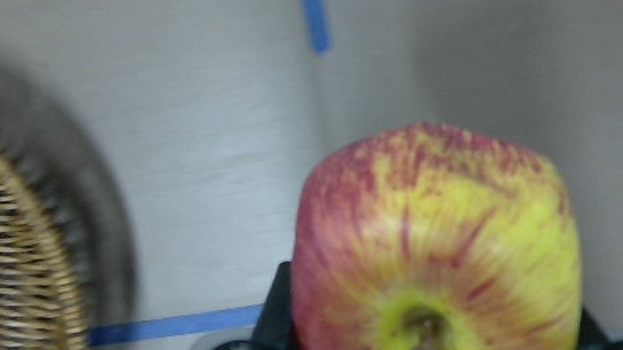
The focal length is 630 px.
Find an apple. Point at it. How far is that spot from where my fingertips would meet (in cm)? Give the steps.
Where the fingertips would meet: at (407, 245), depth ~ 15.9 cm
Apple: at (436, 262), depth ~ 11.9 cm
Ahead = object depth - fingertip depth = 11.9 - 15.9 = -4.0 cm
Right of the fingertips ~ 0.3 cm
Down from the fingertips ~ -0.7 cm
Straight-line distance = sqrt(ahead**2 + right**2 + down**2) = sqrt((-4.0)**2 + 0.3**2 + (-0.7)**2) = 4.1 cm
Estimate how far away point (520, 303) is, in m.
0.12
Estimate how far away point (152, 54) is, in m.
0.30
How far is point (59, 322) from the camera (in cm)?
31.2
